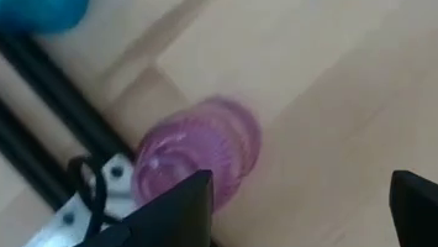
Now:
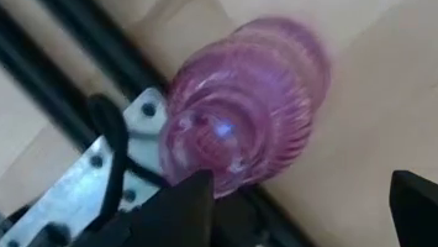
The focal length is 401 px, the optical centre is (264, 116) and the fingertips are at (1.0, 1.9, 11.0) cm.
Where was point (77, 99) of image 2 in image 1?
[53, 166]
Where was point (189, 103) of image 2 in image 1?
[153, 155]
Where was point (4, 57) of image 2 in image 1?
out of view
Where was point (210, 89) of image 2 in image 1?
[168, 147]
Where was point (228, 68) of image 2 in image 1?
[183, 131]
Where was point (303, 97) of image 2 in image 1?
[238, 155]
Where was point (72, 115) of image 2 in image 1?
[48, 179]
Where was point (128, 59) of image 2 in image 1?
[101, 132]
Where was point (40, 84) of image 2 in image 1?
[21, 153]
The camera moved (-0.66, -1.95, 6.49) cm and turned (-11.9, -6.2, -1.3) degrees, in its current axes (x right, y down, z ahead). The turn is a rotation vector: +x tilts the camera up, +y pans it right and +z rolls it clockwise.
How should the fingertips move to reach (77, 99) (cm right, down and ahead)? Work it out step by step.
Match in image 1: (53, 166)
Lens distortion: small
Without the rotation = (53, 166) rotated by (11.9, 6.2, 1.3) degrees = (106, 78)
Parallax in x = 106 - 77 = 29 px
Pixels from centre = 106 - 264 = -158 px
Depth = (focal length * move right - pixels from centre * move ahead) / parallax = (401 * (-0.66) - (-158) * 6.49) / 29 = (-264.66 - (-1025.42)) / 29 = 760.76 / 29 = 26.2 cm
Right of the camera = (x - centre x) * depth / focal length = (77 - 264) * 26.2 / 401 = -12.2 cm
Down from the camera = (y - centre y) * depth / focal length = (99 - 116) * 26.2 / 401 = -1.1 cm
From the fingertips = (right, down, depth) - fingertips = (-12.2, -1.1, 26.2) - (1.0, 1.9, 11.0) = (-13.2, -3.0, 15.2) cm
Between the fingers? no
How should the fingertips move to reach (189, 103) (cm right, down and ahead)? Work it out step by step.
Match in image 1: (153, 155)
Lens distortion: small
Without the rotation = (153, 155) rotated by (11.9, 6.2, 1.3) degrees = (199, 69)
Parallax in y = 69 - 103 = -34 px
Pixels from centre = 69 - 116 = -47 px
Depth = (focal length * move down - pixels from centre * move ahead) / parallax = (401 * (-1.95) - (-47) * 6.49) / (-34) = (-781.95 - (-305.03)) / (-34) = -476.92 / (-34) = 14.0 cm
Right of the camera = (x - centre x) * depth / focal length = (189 - 264) * 14.0 / 401 = -2.6 cm
Down from the camera = (y - centre y) * depth / focal length = (103 - 116) * 14.0 / 401 = -0.5 cm
From the fingertips = (right, down, depth) - fingertips = (-2.6, -0.5, 14.0) - (1.0, 1.9, 11.0) = (-3.6, -2.4, 3.0) cm
Between the fingers? no
